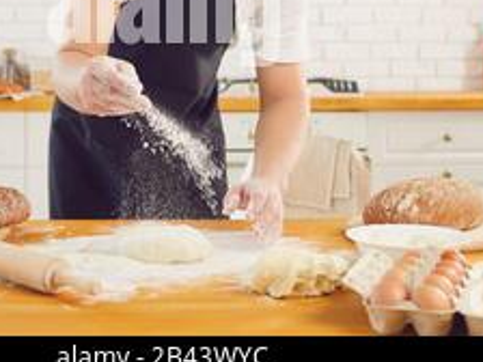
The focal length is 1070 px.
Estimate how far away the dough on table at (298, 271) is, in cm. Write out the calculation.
Edges: (248, 272), (346, 271)
Real span ≈ 15.1 cm
Span in the image = sqrt((346 - 248)^2 + (272 - 271)^2) = 98 px
Distance from the camera = focal length * real span / span in the image = 1070 * 15.1 / 98 = 164.9 cm
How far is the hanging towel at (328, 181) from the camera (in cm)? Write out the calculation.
Edges: (286, 188), (370, 188)
Real span ≈ 24.3 cm
Span in the image = 370 - 286 = 84 px
Distance from the camera = focal length * real span / span in the image = 1070 * 24.3 / 84 = 309.5 cm
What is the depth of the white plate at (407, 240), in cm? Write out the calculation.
Edges: (347, 238), (469, 238)
Real span ≈ 22.0 cm
Span in the image = 469 - 347 = 122 px
Distance from the camera = focal length * real span / span in the image = 1070 * 22.0 / 122 = 193.0 cm
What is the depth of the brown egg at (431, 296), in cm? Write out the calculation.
Edges: (412, 297), (453, 299)
Real span ≈ 5.4 cm
Span in the image = sqrt((453 - 412)^2 + (299 - 297)^2) = 41 px
Distance from the camera = focal length * real span / span in the image = 1070 * 5.4 / 41 = 140.9 cm
